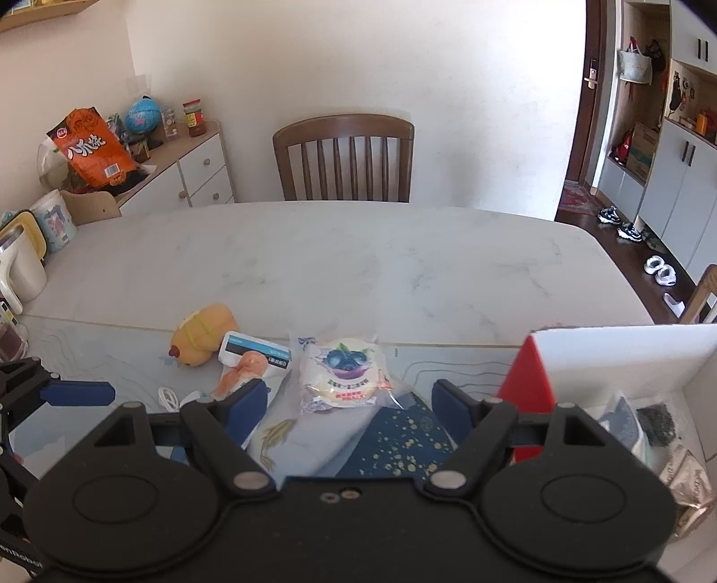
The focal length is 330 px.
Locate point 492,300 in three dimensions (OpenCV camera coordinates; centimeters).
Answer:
(16.5, -0.7, 36.7)

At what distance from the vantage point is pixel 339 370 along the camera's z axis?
0.858 feet

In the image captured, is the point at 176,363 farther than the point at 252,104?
No

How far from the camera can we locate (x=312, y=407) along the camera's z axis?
268mm

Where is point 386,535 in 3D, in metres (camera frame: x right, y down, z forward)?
(0.005, 0.034, 0.042)

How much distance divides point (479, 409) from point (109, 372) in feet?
1.287

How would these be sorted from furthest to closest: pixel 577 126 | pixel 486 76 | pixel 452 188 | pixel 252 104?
pixel 577 126 > pixel 452 188 > pixel 252 104 > pixel 486 76

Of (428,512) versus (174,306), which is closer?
(428,512)

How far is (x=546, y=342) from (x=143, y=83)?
1.451 meters

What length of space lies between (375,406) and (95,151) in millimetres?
804

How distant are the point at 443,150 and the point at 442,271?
83.1 cm

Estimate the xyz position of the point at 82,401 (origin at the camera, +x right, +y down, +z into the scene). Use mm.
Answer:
(-189, 67, 170)

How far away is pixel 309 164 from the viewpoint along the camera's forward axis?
1.060 metres

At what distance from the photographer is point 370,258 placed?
43.1 cm

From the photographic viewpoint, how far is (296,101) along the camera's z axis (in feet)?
3.166

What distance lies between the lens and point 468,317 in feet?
1.152

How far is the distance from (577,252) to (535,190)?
81.5cm

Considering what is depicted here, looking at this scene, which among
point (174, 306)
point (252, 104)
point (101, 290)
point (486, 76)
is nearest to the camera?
point (174, 306)

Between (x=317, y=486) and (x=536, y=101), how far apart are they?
124.1 centimetres

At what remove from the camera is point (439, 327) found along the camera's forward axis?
344 mm

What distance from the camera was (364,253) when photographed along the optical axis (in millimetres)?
441

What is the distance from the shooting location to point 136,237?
53.0 centimetres

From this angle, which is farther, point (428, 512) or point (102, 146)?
point (102, 146)
